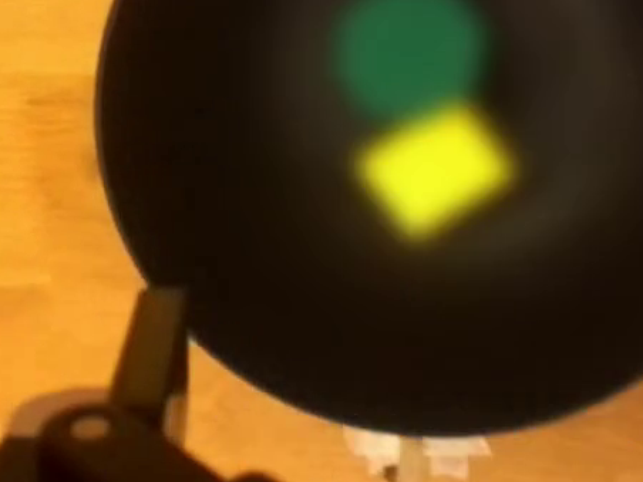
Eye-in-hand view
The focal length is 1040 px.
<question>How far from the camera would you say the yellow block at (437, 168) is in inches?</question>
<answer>12.9</answer>
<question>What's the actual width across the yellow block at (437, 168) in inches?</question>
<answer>1.7</answer>
